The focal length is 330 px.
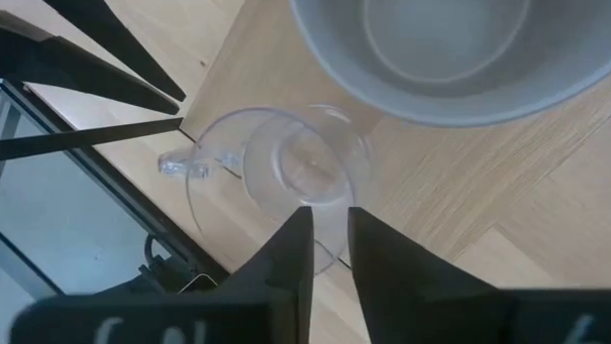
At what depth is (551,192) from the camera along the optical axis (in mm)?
209

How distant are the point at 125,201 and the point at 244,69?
197mm

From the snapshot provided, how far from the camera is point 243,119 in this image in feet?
0.721

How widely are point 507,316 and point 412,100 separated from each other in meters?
0.081

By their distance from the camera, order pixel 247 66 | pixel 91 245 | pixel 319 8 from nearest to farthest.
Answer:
1. pixel 319 8
2. pixel 247 66
3. pixel 91 245

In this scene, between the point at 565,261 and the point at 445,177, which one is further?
the point at 565,261

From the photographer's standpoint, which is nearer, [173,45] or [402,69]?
[402,69]

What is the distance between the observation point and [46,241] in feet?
1.224

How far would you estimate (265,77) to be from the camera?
0.688 feet

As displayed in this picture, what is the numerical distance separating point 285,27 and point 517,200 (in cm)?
16.6

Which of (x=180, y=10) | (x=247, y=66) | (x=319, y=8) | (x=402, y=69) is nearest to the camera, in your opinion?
(x=319, y=8)

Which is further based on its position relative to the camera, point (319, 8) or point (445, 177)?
point (445, 177)

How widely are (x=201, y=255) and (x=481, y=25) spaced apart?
0.279 meters

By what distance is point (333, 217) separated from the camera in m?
0.213

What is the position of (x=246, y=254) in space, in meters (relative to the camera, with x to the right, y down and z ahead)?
(-0.052, 0.074, 0.295)

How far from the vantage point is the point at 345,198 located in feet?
0.682

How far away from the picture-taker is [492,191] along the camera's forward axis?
0.599 feet

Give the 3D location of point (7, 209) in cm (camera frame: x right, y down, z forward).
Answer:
(-35.0, 4.4, 38.2)

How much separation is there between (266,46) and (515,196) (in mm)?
168

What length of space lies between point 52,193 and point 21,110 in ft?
0.300

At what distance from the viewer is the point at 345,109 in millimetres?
198

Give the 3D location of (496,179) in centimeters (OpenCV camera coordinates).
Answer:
(10.5, 0.4, 18.0)

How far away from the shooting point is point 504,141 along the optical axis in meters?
0.175
